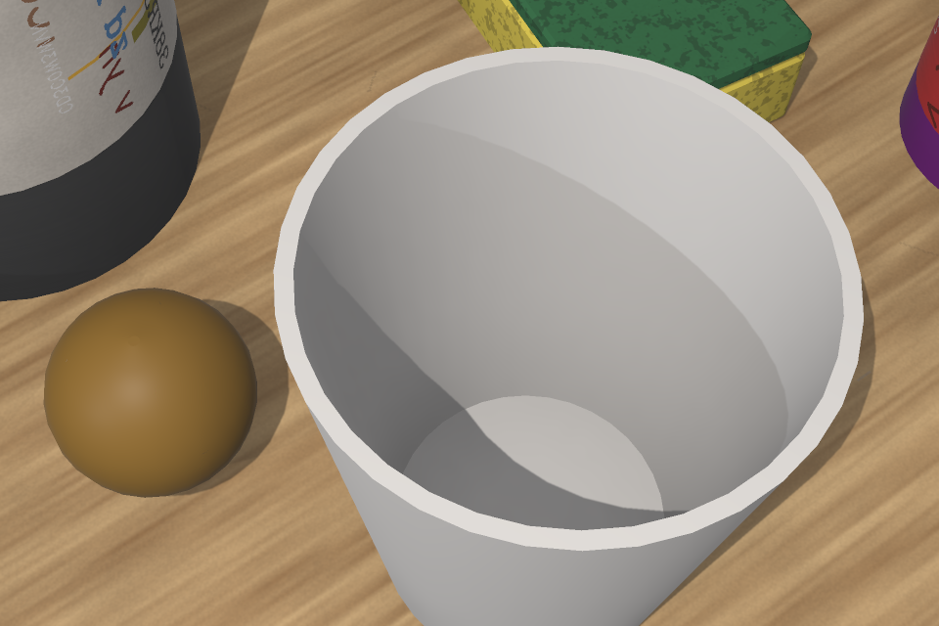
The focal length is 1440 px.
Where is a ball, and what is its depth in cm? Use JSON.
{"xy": [150, 392], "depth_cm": 27.5}
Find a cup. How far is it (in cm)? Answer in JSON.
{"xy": [562, 329], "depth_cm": 29.8}
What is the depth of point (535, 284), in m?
0.29
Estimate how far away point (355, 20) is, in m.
0.38
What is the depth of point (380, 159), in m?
0.24
